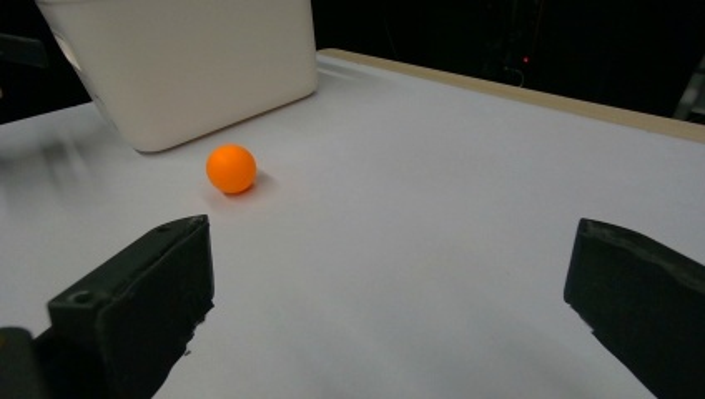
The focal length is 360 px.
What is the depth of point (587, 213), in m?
0.24
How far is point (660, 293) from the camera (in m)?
0.06
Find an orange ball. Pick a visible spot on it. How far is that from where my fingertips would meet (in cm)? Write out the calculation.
Where the fingertips would meet: at (380, 220), depth ≈ 11.2 cm
Orange ball: at (231, 165), depth ≈ 28.6 cm
Ahead = object depth - fingertip depth = 28.6 - 11.2 = 17.4 cm
Right of the fingertips ≈ -10.4 cm
Down from the fingertips ≈ -3.3 cm
Distance = √(ahead² + right² + down²) = √(17.4² + (-10.4)² + (-3.3)²) = 20.5 cm
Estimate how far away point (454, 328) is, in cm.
18.4
